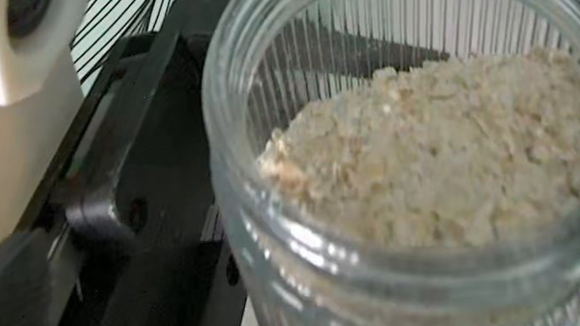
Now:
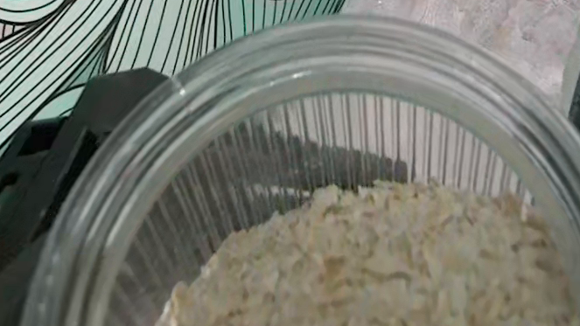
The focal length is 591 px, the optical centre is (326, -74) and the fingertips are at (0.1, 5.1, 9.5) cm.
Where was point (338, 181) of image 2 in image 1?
[392, 64]
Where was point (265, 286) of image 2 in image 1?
[351, 116]
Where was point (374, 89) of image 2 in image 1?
out of view
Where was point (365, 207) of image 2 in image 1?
[420, 72]
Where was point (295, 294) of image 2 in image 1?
[377, 115]
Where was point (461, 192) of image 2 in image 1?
[498, 54]
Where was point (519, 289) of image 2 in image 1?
[551, 91]
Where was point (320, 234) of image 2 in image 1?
[389, 85]
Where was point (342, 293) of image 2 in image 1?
[415, 106]
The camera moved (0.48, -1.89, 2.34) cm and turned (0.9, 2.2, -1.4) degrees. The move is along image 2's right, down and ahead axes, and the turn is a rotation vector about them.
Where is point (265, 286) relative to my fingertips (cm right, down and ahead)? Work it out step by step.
Match in image 1: (351, 116)
Lens distortion: small
Corrected for the turn = (351, 116) rotated by (-0.9, -2.2, 1.4) degrees = (324, 126)
Parallax in y = 126 - 286 = -160 px
Pixels from centre = 126 - (-74) = 200 px
Depth = (focal length × move down - pixels from centre × move ahead) / parallax = (591 × (-1.89) - 200 × 2.34) / (-160) = (-1116.99 - 468) / (-160) = -1584.99 / (-160) = 9.9 cm
Right of the camera ≈ -1.0 cm
Down from the camera ≈ 5.7 cm
From the fingertips = (right, down, depth) - fingertips = (-1.0, 5.7, 9.9) - (0.1, 5.1, 9.5) = (-1.1, 0.6, 0.4) cm
Would closing now pinch that exact spot? yes
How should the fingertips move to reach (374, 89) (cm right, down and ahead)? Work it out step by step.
Match in image 1: out of view, so can't triangulate
Depth ≈ 10.6 cm
Right of the camera ≈ 0.9 cm
Down from the camera ≈ 2.7 cm
From the fingertips = (right, down, depth) - fingertips = (0.9, 2.7, 10.6) - (0.1, 5.1, 9.5) = (0.8, -2.4, 1.1) cm
Would closing now pinch that exact spot? no
